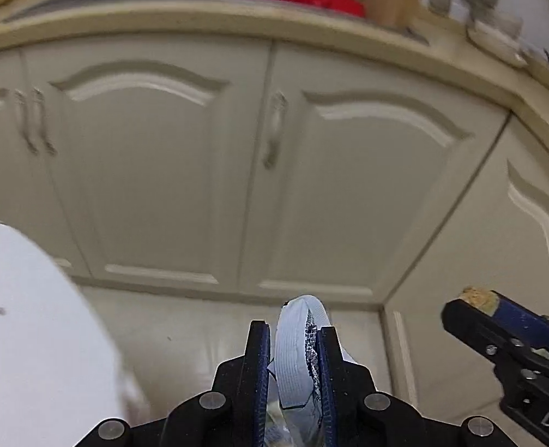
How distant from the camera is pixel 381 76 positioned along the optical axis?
474 millimetres

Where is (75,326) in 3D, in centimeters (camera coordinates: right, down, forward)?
(-12.8, 6.3, 18.5)

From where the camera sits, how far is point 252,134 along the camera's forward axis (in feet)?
1.839

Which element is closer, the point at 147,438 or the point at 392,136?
the point at 147,438

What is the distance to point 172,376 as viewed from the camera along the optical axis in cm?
82.5

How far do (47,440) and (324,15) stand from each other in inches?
24.01

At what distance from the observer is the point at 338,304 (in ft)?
3.308

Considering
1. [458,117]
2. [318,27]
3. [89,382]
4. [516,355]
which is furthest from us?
[458,117]

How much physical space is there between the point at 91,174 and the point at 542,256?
82.2 cm

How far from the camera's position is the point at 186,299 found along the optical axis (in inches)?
38.68

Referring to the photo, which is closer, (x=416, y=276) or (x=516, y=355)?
(x=516, y=355)

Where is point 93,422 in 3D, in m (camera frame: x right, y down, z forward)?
(-0.103, 0.108, 0.148)

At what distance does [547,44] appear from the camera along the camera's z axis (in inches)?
29.93

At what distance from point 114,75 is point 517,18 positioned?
3.197 ft

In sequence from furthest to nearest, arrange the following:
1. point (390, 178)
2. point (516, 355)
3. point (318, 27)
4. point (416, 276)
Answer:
point (416, 276) > point (390, 178) > point (318, 27) > point (516, 355)

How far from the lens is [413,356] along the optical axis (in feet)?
2.612

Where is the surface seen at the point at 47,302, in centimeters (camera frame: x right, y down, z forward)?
(-15.5, 5.0, 19.2)

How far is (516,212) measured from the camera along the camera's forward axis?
1.605 feet

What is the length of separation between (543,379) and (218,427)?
0.114 metres

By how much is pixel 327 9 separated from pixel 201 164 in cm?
36.7

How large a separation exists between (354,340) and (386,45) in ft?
2.658

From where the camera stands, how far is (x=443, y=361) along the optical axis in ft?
2.183
